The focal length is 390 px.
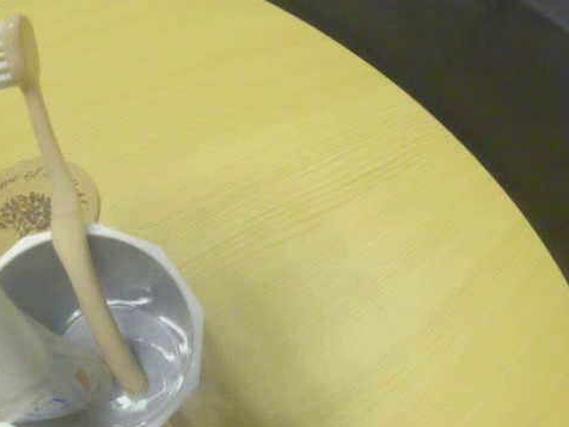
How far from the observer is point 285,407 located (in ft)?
0.60

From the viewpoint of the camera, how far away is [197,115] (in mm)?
286

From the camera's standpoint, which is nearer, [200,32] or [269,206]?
[269,206]

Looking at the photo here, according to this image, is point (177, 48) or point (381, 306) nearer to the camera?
point (381, 306)

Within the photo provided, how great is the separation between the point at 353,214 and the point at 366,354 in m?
0.11

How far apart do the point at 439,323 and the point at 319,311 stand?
0.09 metres

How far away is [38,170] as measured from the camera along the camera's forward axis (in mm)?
221

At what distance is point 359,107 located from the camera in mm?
346

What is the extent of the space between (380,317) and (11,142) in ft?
0.97

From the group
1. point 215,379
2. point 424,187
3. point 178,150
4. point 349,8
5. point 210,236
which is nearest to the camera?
point 215,379

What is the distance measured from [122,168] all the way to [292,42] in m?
0.27

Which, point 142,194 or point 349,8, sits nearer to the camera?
point 142,194

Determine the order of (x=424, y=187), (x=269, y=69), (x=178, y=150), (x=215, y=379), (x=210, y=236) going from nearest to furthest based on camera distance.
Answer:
(x=215, y=379), (x=210, y=236), (x=178, y=150), (x=424, y=187), (x=269, y=69)

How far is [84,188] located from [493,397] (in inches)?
12.89

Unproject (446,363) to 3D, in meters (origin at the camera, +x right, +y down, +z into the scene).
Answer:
(0.114, 0.103, 0.222)

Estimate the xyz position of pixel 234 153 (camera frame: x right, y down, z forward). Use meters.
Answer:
(-0.034, -0.049, 0.273)

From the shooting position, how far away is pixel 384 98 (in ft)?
1.20

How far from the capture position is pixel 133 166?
0.800ft

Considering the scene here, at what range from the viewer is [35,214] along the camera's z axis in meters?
0.20

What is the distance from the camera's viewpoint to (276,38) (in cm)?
38.8

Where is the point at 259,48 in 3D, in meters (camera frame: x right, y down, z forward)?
(-0.014, -0.195, 0.367)

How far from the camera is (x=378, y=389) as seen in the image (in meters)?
0.20

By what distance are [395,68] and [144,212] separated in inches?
14.41
